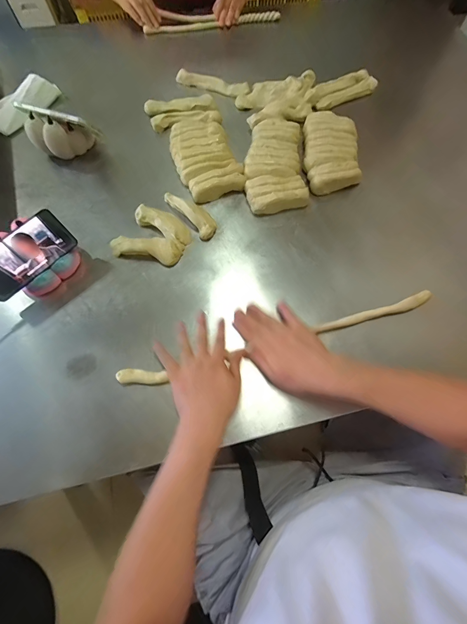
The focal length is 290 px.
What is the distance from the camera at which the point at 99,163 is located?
0.683 meters

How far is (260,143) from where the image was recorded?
0.652 metres

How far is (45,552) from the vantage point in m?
0.948

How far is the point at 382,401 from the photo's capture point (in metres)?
0.406

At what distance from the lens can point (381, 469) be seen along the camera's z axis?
0.496m

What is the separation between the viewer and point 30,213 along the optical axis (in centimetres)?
59.2

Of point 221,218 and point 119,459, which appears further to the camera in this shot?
point 221,218

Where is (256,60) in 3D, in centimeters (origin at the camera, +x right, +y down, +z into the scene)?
(7.2, -79.3, 91.7)

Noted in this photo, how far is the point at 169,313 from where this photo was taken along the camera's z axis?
1.684 ft

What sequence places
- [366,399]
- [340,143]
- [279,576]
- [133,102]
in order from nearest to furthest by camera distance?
[279,576] < [366,399] < [340,143] < [133,102]

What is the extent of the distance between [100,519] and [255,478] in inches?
29.72

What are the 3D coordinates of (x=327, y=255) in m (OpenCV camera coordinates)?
(0.192, -0.116, 0.592)

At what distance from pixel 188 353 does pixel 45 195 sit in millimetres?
479

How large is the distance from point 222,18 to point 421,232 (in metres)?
0.829

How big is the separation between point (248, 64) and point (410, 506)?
3.851 ft

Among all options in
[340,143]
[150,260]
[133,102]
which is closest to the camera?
[150,260]

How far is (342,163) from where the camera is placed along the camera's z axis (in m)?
0.620

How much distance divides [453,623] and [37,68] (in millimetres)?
1375

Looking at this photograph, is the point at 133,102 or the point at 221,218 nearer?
the point at 221,218

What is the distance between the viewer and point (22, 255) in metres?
0.490

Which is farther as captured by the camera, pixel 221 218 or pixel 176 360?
pixel 221 218

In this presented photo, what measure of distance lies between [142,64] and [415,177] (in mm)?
847

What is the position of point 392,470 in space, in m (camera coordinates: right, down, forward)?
(0.270, 0.269, 0.494)
